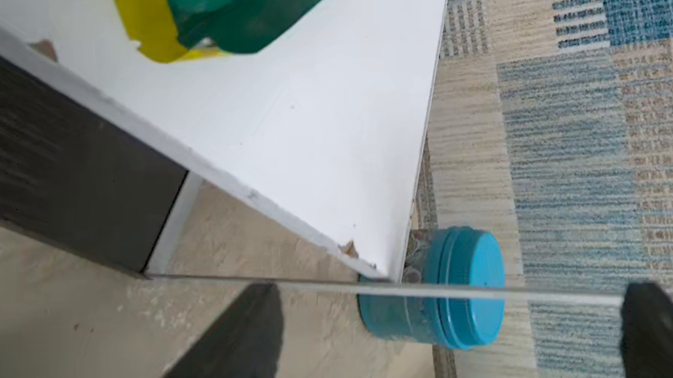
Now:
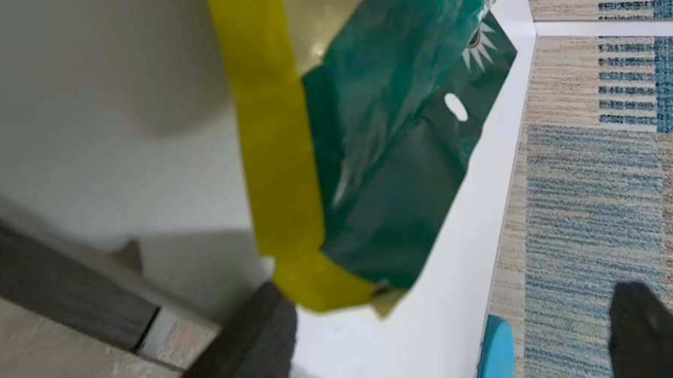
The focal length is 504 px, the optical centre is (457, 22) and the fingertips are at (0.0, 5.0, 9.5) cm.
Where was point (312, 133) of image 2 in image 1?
out of view
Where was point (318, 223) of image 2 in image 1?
[169, 19]
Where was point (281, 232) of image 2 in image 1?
[143, 26]
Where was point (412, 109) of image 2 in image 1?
out of view
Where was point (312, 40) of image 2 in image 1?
out of view
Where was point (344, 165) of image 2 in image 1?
out of view
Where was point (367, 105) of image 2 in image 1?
out of view
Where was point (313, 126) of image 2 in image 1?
out of view
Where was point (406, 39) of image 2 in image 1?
out of view
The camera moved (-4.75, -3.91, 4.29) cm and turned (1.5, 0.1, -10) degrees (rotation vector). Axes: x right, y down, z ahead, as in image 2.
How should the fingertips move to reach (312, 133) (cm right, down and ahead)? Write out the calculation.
Match in image 1: out of view, so can't triangulate
Depth by eye: about 7.8 cm
Right of the camera = (x - centre x) * depth / focal length = (312 - 457) * 7.8 / 504 = -2.2 cm
Down from the camera = (y - centre y) * depth / focal length = (133 - 22) * 7.8 / 504 = 1.7 cm
Offset = (right, down, depth) - fingertips = (-2.2, 1.7, 7.8) - (0.0, 5.0, 9.5) = (-2.2, -3.3, -1.7) cm
Is that point where the fingertips would close? no
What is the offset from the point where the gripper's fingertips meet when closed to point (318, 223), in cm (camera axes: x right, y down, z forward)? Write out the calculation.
Match in image 1: (169, 19)
Lens distortion: small
Corrected for the turn = (169, 19) rotated by (-1.5, -0.1, 10) degrees = (172, -18)
Parallax in y = -18 - 223 = -241 px
Pixels from centre = -18 - 22 = -40 px
Depth = (focal length * move down - pixels from centre * move ahead) / parallax = (504 * (-3.91) - (-40) * 4.29) / (-241) = (-1970.64 - (-171.6)) / (-241) = -1799.04 / (-241) = 7.5 cm
Right of the camera: about -2.1 cm
Down from the camera: about 2.8 cm
Offset = (right, down, depth) - fingertips = (-2.1, 2.8, 7.5) - (0.0, 5.0, 9.5) = (-2.1, -2.2, -2.0) cm
Is that point where the fingertips would close? no
